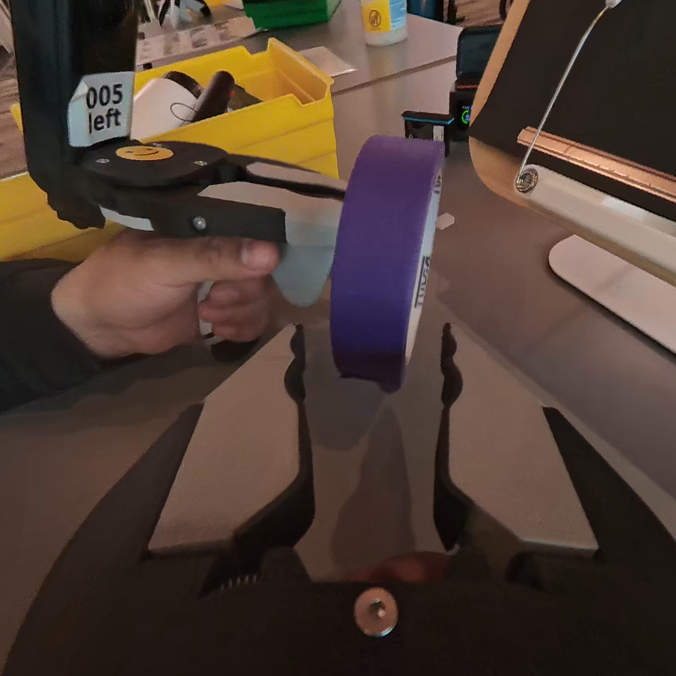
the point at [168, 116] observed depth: 14.8in
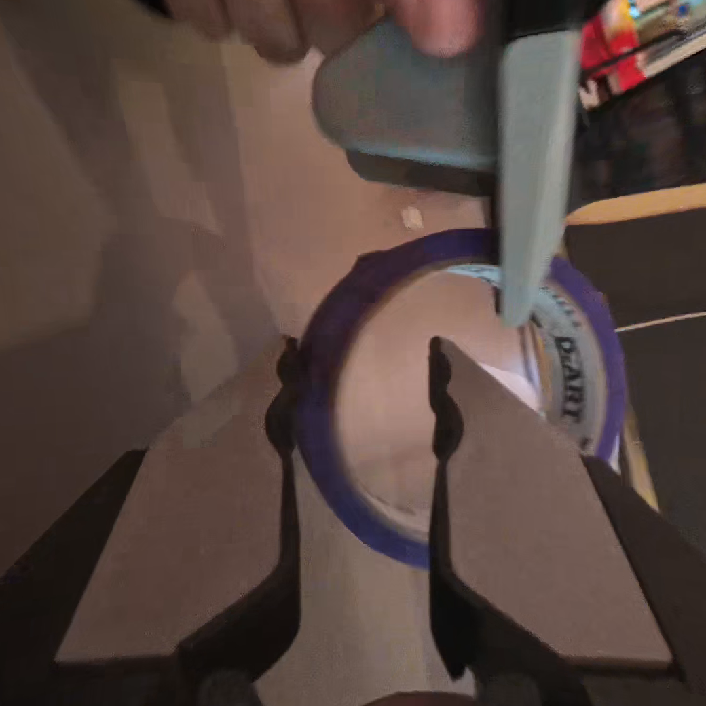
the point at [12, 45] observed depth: 6.3in
